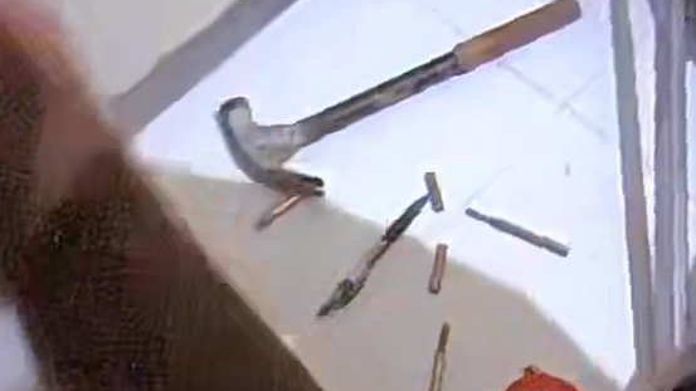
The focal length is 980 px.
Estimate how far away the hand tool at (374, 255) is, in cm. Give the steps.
Edge pixels: (428, 196), (319, 318)
Actual size across the line of sight ≈ 13.3 cm
Size in the image = √((428 - 319)² + (318 - 196)²) = 164 px
Distance from the camera = focal length × actual size / size in the image = 980 × 13.3 / 164 = 79.5 cm
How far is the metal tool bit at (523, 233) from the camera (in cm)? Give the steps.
Edge pixels: (465, 210), (569, 253)
Actual size across the line of sight ≈ 9.2 cm
Size in the image = √((569 - 465)² + (253 - 210)²) = 113 px
Distance from the camera = focal length × actual size / size in the image = 980 × 9.2 / 113 = 79.8 cm
